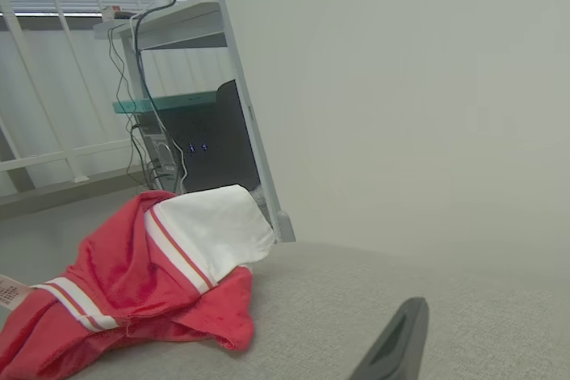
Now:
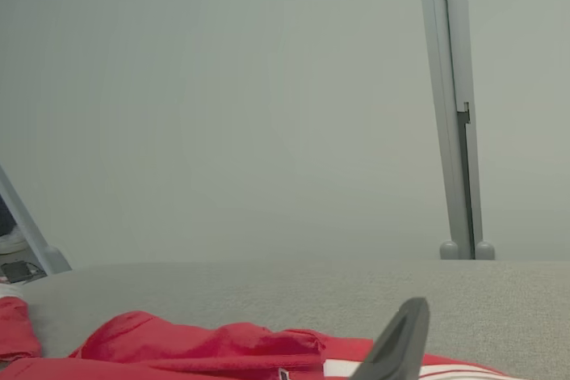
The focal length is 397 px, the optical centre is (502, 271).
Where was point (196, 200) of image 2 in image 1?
[407, 193]
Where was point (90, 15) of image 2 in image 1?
[355, 11]
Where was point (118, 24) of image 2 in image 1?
[377, 21]
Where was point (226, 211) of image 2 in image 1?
[430, 208]
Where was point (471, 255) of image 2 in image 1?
out of view
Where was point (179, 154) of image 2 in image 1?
[403, 148]
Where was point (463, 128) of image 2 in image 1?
out of view
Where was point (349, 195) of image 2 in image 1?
[553, 212]
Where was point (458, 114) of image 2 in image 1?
out of view
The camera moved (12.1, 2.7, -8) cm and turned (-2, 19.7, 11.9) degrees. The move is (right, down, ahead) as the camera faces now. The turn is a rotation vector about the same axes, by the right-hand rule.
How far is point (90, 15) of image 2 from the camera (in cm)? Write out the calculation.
In image 1: (355, 11)
Lens distortion: too large to triangulate
Depth by eye ≈ 64.7 cm
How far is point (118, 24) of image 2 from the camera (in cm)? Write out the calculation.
In image 1: (377, 21)
Lens distortion: too large to triangulate
Depth by eye ≈ 65.3 cm
